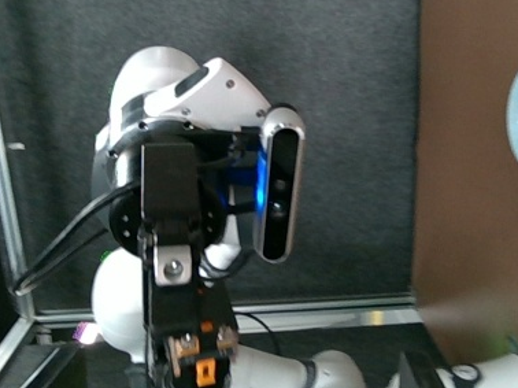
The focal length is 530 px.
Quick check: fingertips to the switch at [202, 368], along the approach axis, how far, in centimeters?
8.8 cm along the approach axis.
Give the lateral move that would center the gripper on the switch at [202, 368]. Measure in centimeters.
That's 2.8 cm left.
